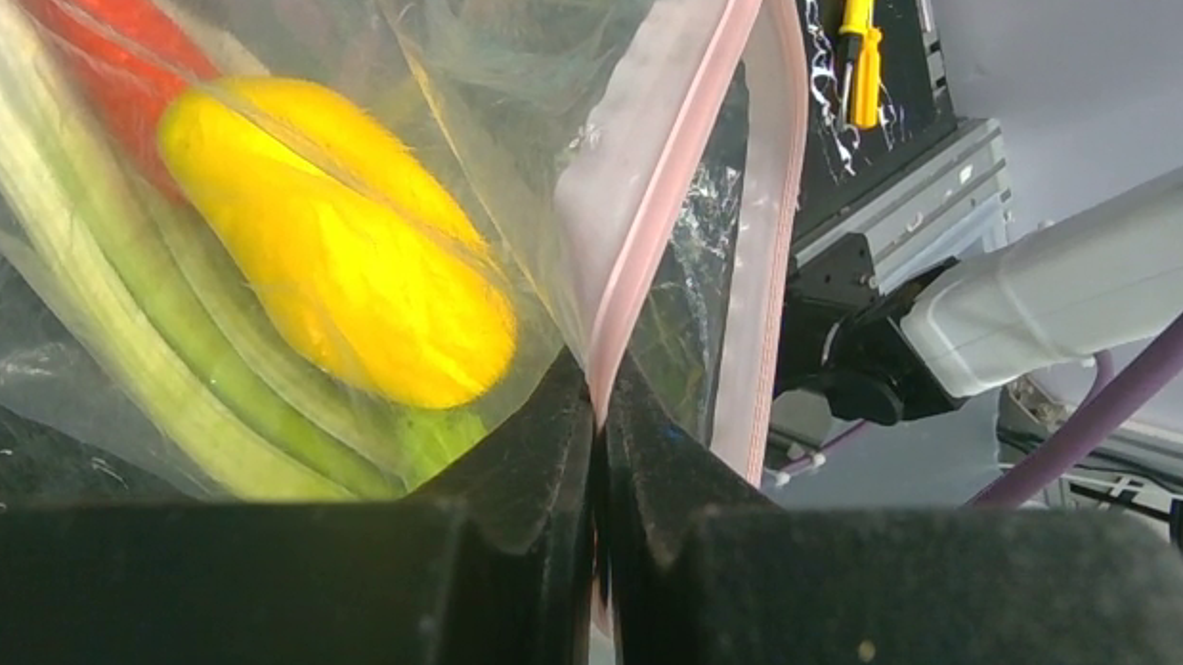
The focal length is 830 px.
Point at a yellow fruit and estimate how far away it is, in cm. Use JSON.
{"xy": [352, 239], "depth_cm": 21.9}
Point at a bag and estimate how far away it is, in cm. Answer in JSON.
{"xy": [346, 157], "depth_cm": 22.8}
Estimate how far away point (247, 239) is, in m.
0.222
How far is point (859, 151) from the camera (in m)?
0.601
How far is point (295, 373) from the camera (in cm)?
24.3
